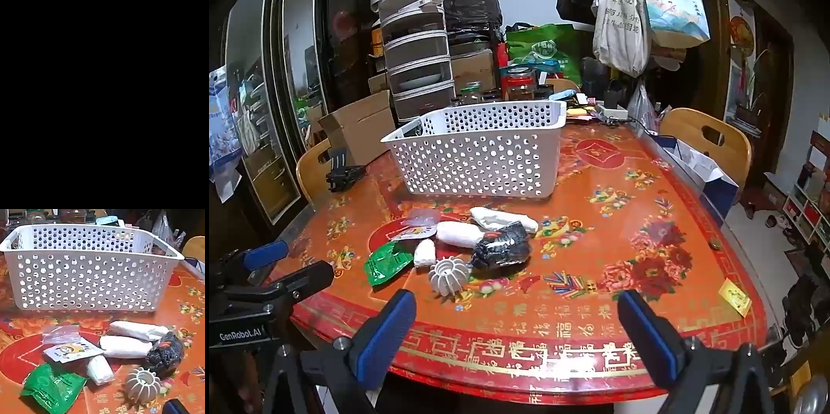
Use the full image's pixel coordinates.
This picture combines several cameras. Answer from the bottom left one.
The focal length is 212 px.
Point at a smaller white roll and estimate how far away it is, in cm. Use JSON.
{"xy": [101, 370], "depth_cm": 25.1}
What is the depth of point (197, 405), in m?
0.237
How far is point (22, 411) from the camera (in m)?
0.230
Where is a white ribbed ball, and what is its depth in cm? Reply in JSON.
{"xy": [143, 385], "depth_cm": 22.1}
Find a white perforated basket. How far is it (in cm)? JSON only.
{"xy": [92, 269], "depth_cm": 30.2}
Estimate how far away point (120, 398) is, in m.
0.249
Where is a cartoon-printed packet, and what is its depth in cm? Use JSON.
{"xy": [69, 352], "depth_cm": 26.7}
